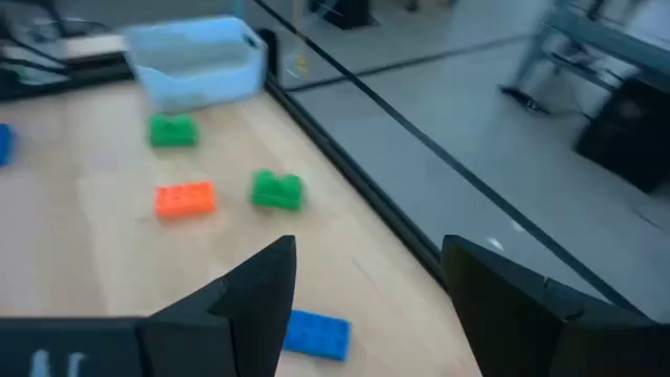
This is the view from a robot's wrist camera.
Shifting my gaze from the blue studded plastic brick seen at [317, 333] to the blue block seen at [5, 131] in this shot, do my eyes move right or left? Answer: left
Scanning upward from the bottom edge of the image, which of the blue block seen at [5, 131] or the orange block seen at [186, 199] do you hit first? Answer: the orange block
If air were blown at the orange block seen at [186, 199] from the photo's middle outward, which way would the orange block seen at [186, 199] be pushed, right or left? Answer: left
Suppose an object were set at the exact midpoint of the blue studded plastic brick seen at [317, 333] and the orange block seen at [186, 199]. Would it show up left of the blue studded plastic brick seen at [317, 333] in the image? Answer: yes
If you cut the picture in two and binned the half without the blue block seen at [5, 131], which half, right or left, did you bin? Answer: right
